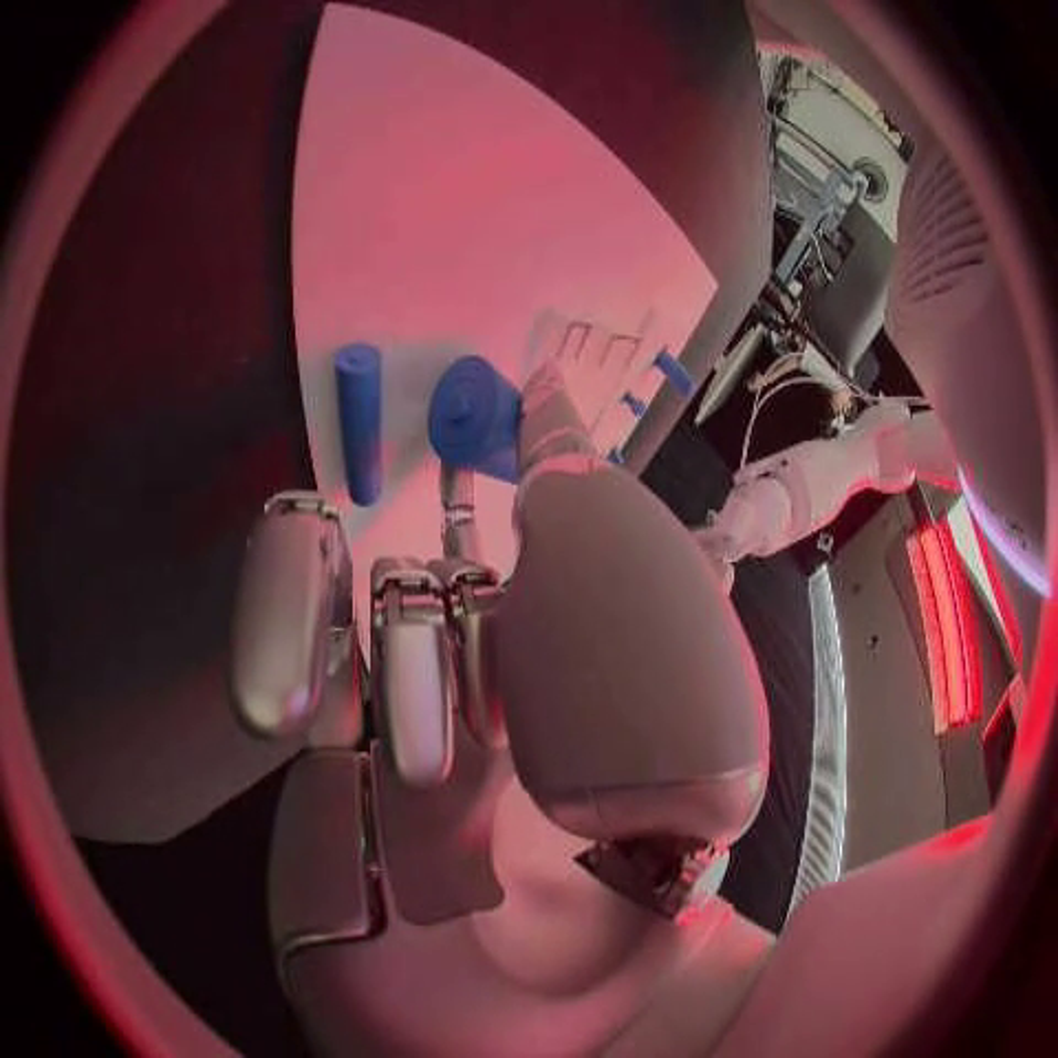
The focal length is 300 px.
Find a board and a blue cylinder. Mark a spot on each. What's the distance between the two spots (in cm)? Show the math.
Board: at (486, 199), depth ≈ 7.3 cm
Blue cylinder: at (358, 422), depth ≈ 7.9 cm
Difference in the image plane ≈ 7.1 cm
Depth difference = 7.9 - 7.3 = 0.6 cm
Straight-line distance = √(difference in the image plane² + depth difference²) = √(7.1² + 0.6²) = 7.1 cm
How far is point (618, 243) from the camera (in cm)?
12.2
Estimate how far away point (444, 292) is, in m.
0.088
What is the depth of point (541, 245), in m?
0.099
